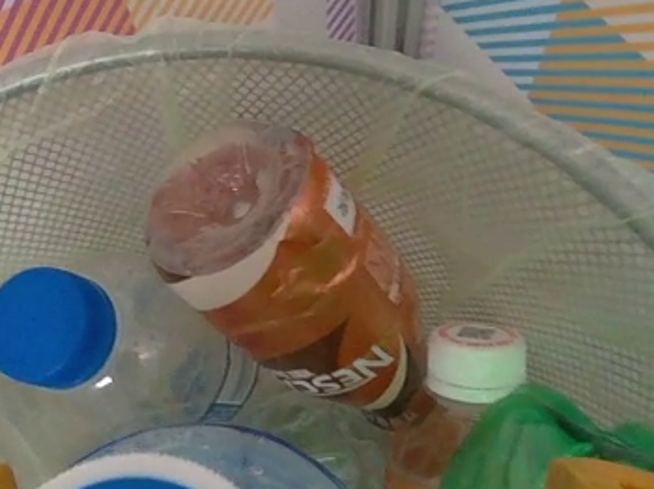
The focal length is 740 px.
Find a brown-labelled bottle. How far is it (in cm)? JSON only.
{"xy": [286, 264], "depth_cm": 18.2}
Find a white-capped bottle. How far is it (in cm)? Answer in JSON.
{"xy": [477, 361], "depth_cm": 21.2}
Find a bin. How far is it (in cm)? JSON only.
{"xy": [651, 245], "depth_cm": 15.9}
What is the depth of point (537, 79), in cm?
41.6
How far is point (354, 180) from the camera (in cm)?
23.0
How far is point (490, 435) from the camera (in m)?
0.166
